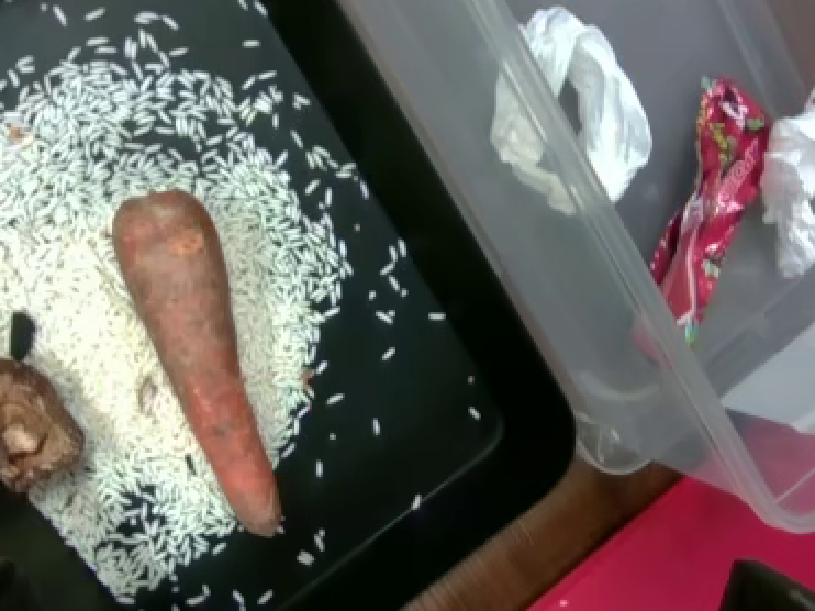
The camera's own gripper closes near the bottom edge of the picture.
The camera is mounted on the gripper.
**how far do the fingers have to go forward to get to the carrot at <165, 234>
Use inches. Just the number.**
6

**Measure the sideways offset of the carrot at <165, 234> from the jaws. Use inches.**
left by 3

